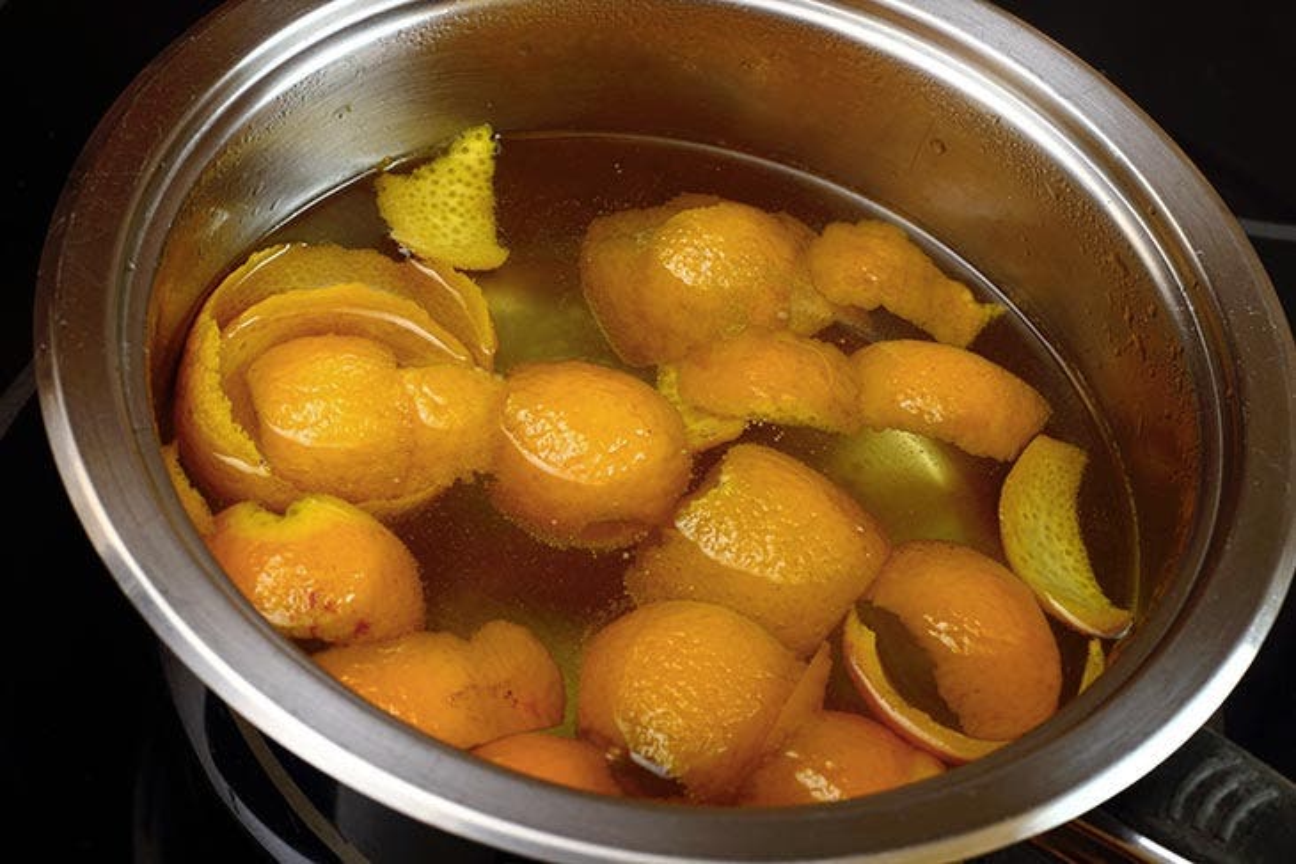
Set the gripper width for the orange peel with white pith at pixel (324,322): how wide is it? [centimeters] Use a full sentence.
The orange peel with white pith at pixel (324,322) measures 5.7 cm across.
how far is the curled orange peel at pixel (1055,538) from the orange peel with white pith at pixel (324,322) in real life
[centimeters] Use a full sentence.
The orange peel with white pith at pixel (324,322) and the curled orange peel at pixel (1055,538) are 14.6 cm apart.
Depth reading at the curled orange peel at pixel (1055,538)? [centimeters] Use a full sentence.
Relative to the camera, the curled orange peel at pixel (1055,538) sits at a depth of 44.7 cm.
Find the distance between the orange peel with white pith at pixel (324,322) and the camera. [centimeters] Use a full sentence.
The estimated depth of the orange peel with white pith at pixel (324,322) from the camera is 43.1 cm.
